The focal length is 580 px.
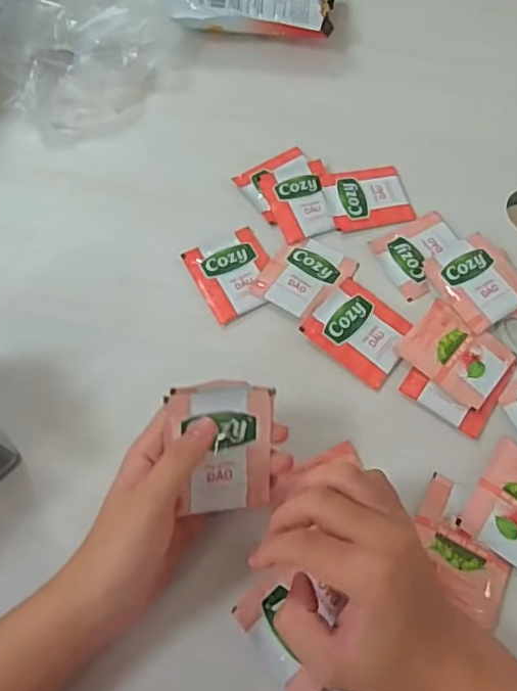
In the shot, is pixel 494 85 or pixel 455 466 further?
pixel 494 85

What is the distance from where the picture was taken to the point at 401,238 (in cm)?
49.3

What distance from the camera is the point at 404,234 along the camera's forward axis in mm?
495

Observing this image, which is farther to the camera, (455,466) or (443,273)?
(443,273)

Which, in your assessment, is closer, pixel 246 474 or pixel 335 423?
pixel 246 474

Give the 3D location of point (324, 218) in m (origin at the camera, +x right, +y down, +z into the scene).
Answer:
(0.060, -0.114, 0.503)

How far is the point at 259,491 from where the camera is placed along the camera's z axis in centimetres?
38.2

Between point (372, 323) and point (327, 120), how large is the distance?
256 millimetres

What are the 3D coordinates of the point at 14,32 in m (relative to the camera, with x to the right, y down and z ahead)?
(-0.240, -0.312, 0.562)

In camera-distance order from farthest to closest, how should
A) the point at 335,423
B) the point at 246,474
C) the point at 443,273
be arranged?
the point at 443,273
the point at 335,423
the point at 246,474

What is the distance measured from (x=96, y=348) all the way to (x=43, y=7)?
15.15 inches

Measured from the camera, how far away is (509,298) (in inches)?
17.83

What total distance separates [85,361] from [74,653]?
19.5 centimetres

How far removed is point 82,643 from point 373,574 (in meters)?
0.162

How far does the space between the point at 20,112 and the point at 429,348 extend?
44.7 centimetres

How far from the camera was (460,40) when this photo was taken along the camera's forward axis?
0.618 meters

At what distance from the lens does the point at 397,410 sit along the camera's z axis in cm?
43.0

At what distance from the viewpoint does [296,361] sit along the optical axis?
0.447m

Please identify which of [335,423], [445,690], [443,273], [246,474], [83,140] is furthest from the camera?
[83,140]

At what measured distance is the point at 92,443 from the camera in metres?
0.436

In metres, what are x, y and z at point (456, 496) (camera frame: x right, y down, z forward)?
(0.137, 0.101, 0.401)

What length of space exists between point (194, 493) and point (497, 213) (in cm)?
37.0

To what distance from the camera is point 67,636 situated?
1.090 feet
